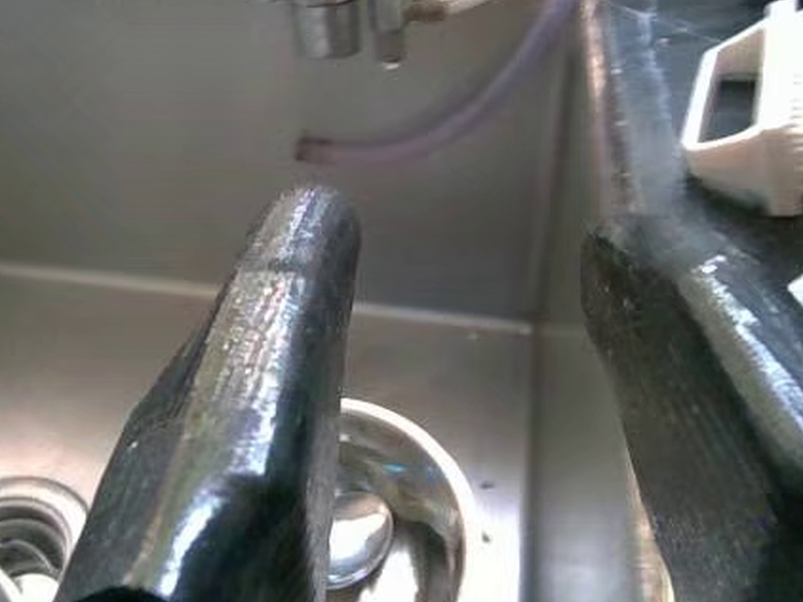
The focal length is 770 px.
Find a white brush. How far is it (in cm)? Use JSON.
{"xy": [767, 105], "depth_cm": 19.1}
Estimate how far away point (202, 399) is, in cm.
6.1
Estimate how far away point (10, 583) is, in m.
0.350
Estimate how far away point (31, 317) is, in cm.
51.8
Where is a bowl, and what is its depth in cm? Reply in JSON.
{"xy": [377, 526], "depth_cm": 37.2}
